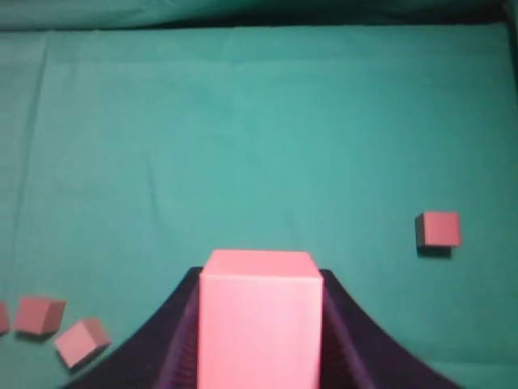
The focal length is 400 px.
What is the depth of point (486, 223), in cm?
38.1
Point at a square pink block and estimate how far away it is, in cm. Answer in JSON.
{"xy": [260, 296], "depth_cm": 10.1}
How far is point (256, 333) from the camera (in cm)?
10.0
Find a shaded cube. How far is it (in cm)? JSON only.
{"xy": [4, 316], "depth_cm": 40.1}
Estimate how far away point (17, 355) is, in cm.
39.2
